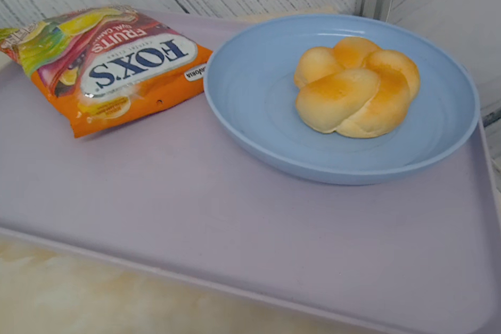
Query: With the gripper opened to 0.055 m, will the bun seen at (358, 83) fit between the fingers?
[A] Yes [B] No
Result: B
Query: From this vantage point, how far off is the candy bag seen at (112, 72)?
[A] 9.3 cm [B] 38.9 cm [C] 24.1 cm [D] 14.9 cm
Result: C
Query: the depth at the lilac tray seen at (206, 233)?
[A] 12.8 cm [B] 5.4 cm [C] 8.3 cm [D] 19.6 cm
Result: D
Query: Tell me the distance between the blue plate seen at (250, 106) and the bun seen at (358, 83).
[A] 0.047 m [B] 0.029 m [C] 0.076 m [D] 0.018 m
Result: C
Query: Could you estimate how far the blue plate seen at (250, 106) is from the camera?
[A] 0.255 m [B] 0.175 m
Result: A
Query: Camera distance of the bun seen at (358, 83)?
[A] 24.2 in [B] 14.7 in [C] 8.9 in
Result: C
